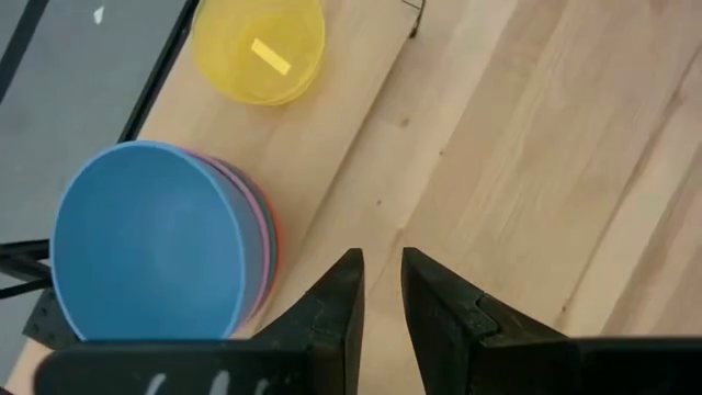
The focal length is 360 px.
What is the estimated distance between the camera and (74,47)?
128.3 centimetres

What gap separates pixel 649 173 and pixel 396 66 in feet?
0.962

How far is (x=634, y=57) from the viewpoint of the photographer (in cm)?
37.5

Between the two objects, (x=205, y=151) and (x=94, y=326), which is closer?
(x=94, y=326)

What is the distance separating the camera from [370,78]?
1.128ft

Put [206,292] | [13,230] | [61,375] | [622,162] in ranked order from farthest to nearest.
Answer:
[13,230]
[622,162]
[206,292]
[61,375]

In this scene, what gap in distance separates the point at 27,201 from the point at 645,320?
176.2 cm

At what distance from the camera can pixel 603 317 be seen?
1.225 feet

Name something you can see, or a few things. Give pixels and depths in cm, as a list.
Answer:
- blue bowl [154,244]: 28.4 cm

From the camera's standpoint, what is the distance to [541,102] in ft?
1.245

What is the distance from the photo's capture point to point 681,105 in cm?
37.2

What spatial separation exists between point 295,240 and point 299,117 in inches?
4.71

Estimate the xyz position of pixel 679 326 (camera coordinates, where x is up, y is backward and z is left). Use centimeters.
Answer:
(-13.2, -36.9, -34.2)

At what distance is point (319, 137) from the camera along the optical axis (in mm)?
345

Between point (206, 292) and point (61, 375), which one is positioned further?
point (206, 292)

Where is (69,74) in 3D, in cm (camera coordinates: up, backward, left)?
(46.4, -128.3, 103.8)

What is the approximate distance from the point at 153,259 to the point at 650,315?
0.489 metres

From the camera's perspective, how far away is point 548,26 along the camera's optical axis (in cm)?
38.0
